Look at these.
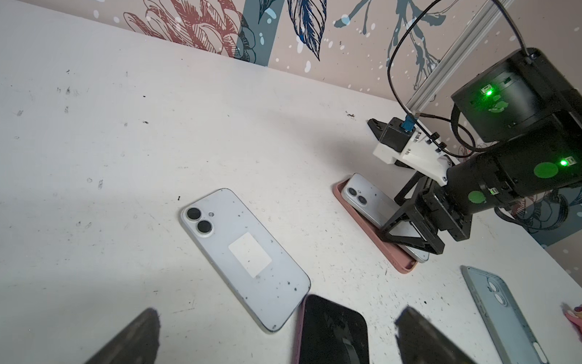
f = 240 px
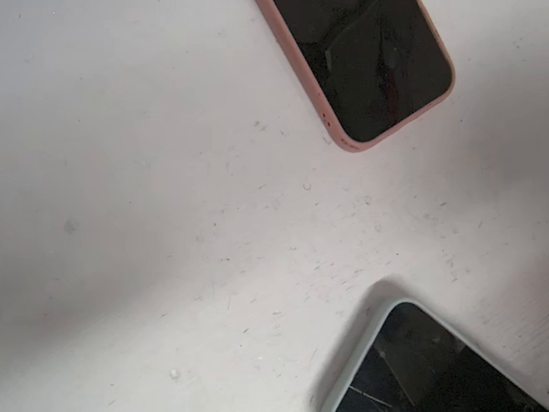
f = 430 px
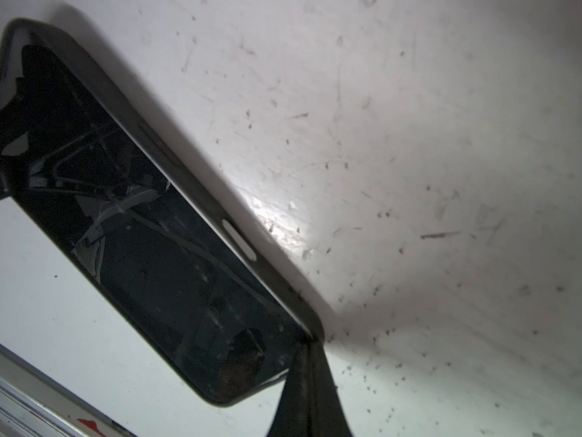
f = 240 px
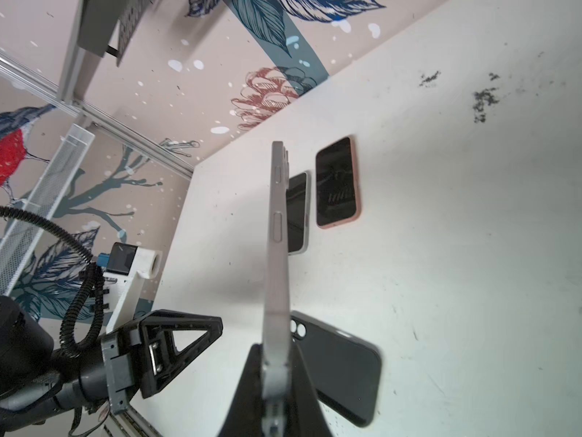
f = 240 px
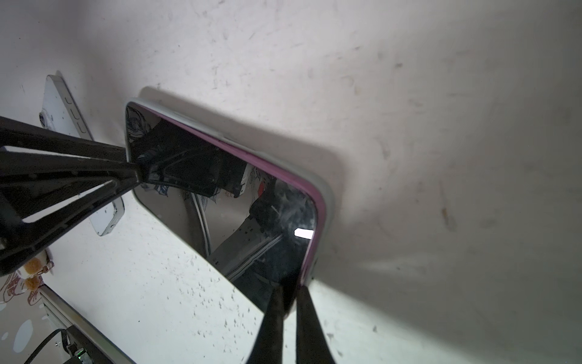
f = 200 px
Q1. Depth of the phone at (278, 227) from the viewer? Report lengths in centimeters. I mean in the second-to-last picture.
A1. Its depth is about 9.9 centimeters.

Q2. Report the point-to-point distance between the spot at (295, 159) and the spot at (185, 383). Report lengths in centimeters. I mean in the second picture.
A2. Straight line: 10.4 centimeters.

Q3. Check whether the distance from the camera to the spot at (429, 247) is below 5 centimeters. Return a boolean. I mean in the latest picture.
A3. False

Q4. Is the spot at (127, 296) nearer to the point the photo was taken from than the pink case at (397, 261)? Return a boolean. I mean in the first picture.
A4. True

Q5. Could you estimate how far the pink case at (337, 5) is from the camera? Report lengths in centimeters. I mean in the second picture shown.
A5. Maybe 21.0 centimeters.

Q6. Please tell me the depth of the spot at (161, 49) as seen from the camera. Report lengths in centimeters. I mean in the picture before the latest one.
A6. About 54.5 centimeters.

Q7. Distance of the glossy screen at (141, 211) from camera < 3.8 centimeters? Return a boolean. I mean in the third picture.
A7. False

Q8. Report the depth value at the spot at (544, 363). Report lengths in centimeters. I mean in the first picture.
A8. Its depth is about 33.6 centimeters.

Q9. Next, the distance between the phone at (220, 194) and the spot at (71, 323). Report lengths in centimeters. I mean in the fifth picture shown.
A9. It's about 54.5 centimeters.

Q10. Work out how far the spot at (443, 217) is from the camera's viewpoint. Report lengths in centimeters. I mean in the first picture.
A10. I'd say 29.3 centimeters.

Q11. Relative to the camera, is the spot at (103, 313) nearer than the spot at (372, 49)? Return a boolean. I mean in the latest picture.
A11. False

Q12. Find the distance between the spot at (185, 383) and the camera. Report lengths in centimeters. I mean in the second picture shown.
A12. I'd say 17.3 centimeters.

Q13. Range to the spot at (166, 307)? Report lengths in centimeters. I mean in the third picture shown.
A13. Depth: 10.7 centimeters.

